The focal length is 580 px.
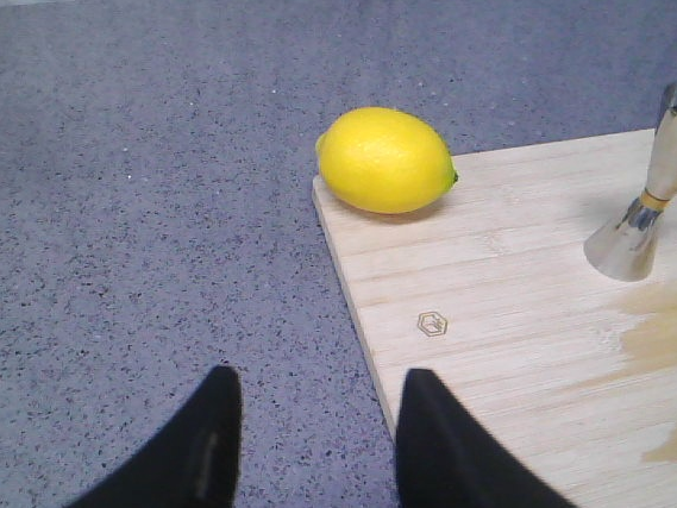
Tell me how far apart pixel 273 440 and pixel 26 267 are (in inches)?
7.71

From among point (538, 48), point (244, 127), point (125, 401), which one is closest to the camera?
point (125, 401)

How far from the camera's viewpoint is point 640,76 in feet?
1.811

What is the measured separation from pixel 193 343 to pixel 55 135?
230 millimetres

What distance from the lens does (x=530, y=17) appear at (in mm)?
616

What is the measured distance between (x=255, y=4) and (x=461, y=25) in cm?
21.4

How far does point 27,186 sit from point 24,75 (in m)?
0.146

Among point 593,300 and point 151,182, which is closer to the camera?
point 593,300

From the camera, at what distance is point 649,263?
0.363 m

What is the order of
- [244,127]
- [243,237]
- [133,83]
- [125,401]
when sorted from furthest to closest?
1. [133,83]
2. [244,127]
3. [243,237]
4. [125,401]

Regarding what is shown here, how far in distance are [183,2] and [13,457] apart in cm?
47.5

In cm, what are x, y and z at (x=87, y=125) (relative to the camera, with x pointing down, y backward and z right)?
(-10.2, -46.3, -20.0)

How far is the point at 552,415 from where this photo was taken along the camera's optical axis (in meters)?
0.304

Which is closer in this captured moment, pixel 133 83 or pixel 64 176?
pixel 64 176

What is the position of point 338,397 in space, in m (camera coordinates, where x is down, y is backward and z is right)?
(0.078, -0.322, 0.000)

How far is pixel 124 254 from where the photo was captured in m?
0.379

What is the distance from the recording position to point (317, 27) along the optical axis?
582 mm

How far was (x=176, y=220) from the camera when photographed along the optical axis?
15.80 inches

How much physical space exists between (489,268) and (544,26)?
358mm

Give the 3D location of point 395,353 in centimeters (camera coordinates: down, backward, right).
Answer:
(5.4, -32.1, 3.1)

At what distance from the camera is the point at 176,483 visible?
73 millimetres

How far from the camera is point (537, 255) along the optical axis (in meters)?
0.375

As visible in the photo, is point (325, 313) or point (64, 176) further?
point (64, 176)
